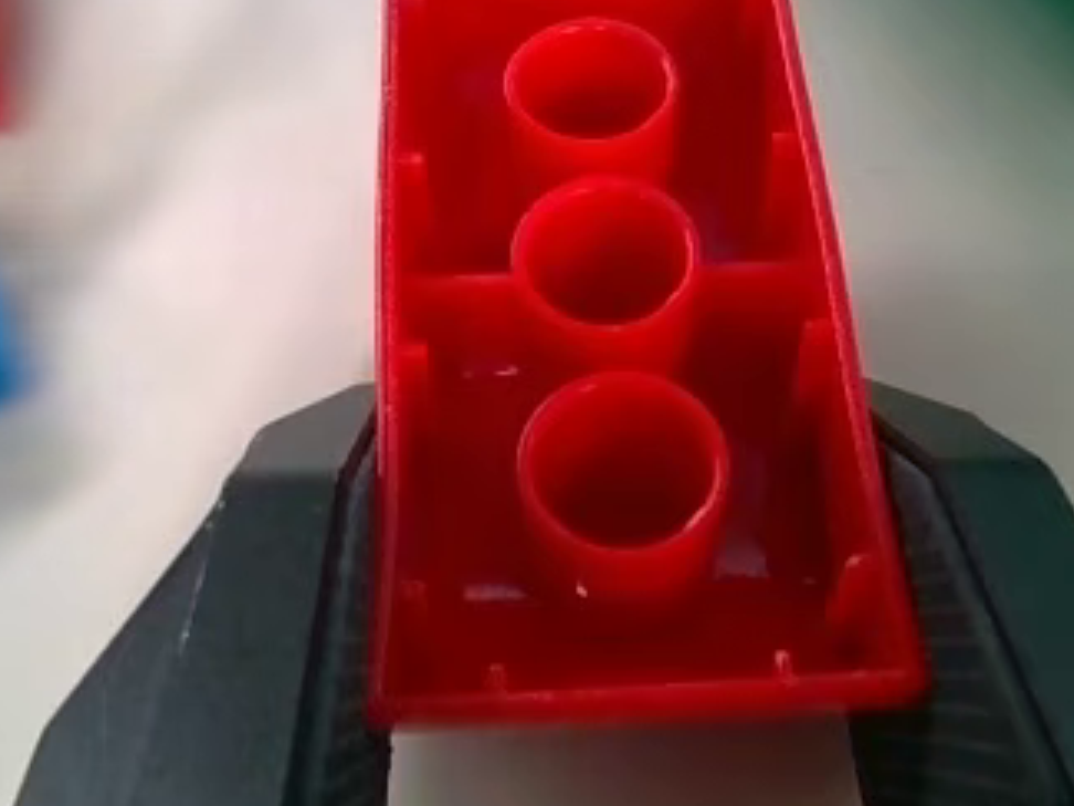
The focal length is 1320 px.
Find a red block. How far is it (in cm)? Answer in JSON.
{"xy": [555, 293], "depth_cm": 9.1}
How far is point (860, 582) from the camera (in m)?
0.075
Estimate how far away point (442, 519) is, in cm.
8.5
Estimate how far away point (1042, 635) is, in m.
0.065
